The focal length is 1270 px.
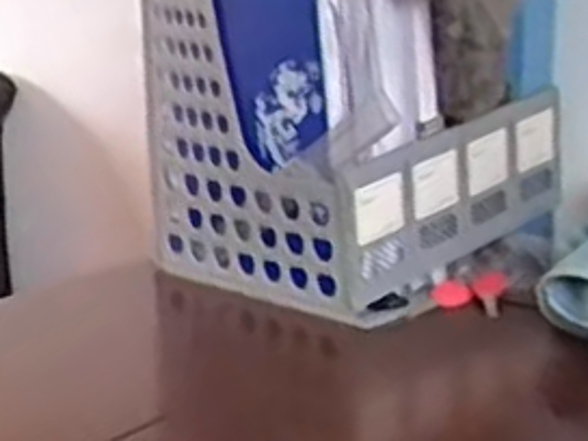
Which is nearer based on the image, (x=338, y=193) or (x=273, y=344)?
(x=338, y=193)

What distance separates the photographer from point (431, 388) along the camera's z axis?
3.613 feet

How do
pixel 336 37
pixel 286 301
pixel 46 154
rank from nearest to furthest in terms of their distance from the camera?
pixel 336 37, pixel 286 301, pixel 46 154

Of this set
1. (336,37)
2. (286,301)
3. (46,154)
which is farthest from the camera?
(46,154)

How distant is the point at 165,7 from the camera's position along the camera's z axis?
3.883ft

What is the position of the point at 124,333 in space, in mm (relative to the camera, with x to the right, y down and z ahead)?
(-166, 111, 1242)

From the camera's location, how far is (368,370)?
1101 mm

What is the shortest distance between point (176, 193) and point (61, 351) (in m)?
0.191

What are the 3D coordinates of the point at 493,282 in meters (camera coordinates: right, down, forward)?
(0.187, 0.057, 1.200)

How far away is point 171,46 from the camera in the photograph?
120.0 cm

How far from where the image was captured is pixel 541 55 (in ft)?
4.116

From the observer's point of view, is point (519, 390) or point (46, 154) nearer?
point (519, 390)

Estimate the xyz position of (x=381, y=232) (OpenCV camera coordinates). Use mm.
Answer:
(77, 10, 1128)

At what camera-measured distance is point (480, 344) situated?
3.602ft

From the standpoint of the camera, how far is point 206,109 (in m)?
1.168

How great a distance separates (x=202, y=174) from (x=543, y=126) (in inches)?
13.81

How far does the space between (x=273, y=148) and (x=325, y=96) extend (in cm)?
8.5

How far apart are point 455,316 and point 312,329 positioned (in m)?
0.130

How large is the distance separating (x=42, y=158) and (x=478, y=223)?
0.894 meters

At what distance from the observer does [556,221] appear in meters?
1.325

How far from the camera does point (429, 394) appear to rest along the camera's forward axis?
1.100 metres

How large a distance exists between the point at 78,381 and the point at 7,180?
84.2 centimetres

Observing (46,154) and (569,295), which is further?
(46,154)
